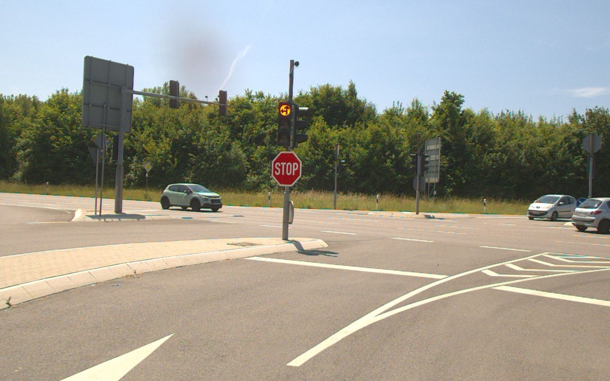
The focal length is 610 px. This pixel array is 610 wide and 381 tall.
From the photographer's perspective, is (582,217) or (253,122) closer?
(582,217)

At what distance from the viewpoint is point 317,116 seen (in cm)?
6888

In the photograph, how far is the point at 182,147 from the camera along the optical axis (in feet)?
207

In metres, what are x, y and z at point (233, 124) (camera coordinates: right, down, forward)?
(-7.66, -6.82, 66.50)

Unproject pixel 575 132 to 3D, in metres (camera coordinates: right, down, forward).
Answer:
(27.83, -5.67, 63.01)

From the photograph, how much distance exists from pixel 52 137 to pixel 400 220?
4496 centimetres

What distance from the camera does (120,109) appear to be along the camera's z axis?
28358mm

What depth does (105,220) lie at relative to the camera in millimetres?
24500

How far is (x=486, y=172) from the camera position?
61151 mm

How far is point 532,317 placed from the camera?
7876 mm

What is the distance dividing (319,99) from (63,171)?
28632mm

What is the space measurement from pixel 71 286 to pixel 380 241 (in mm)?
11574

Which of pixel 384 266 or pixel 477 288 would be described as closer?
pixel 477 288

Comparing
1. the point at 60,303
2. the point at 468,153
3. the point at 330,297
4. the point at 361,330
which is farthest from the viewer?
the point at 468,153

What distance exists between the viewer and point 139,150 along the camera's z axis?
64741 mm

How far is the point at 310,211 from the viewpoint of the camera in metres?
37.4

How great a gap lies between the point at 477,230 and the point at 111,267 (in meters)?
18.5

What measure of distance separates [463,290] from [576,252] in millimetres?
9158

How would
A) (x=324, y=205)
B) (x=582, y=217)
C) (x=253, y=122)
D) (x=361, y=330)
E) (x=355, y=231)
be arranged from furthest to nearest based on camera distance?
(x=253, y=122), (x=324, y=205), (x=582, y=217), (x=355, y=231), (x=361, y=330)

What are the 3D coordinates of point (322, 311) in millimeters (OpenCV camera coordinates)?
(222, 1450, 7751)

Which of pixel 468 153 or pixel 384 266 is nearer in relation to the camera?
pixel 384 266

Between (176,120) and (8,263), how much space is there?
183 ft

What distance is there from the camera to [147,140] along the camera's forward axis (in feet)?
210
